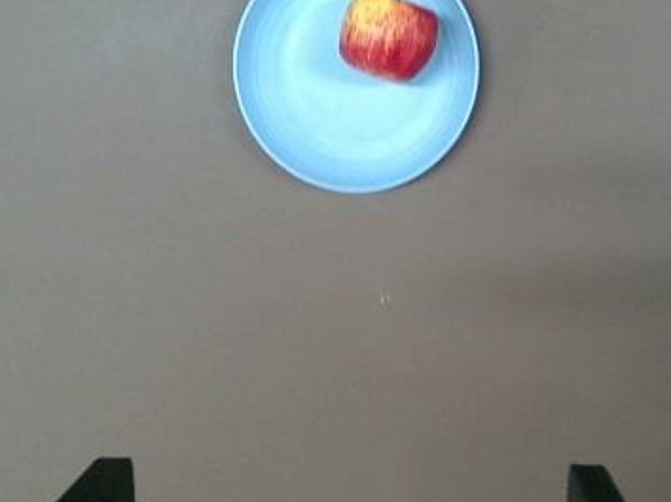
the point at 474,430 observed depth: 66.6cm
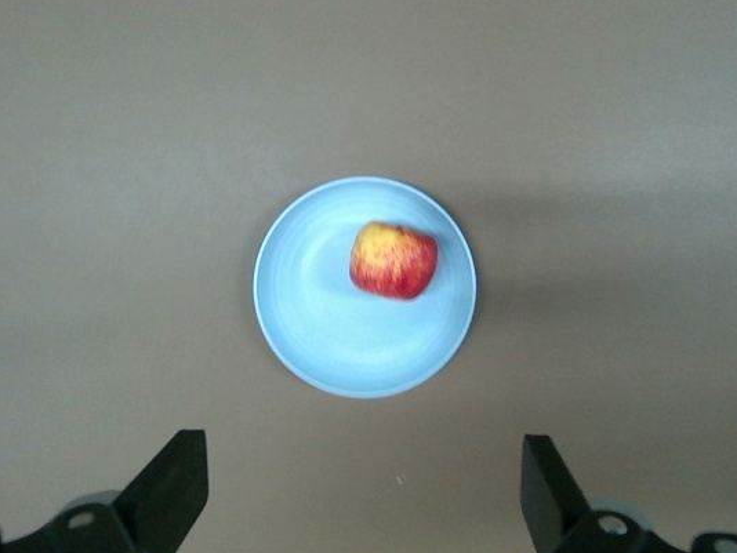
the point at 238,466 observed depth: 53.5cm
